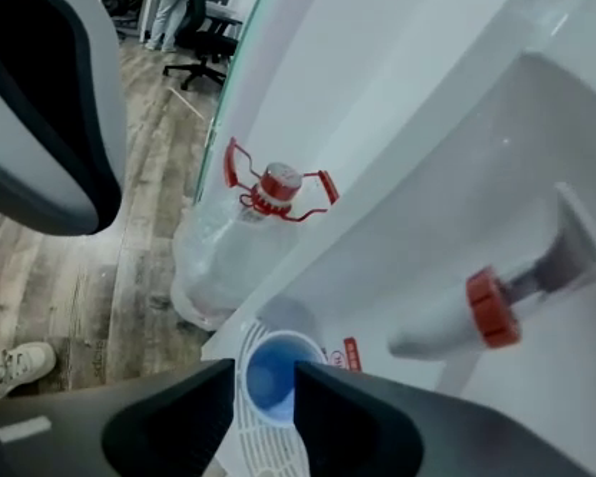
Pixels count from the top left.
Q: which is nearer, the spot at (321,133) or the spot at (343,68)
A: spot at (343,68)
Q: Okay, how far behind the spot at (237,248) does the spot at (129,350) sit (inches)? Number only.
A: 4.1
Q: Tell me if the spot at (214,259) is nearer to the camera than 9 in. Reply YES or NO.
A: NO
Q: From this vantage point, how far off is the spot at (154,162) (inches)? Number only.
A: 33.8
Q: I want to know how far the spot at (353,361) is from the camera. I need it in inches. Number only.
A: 5.7
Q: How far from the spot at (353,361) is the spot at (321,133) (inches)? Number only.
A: 22.1
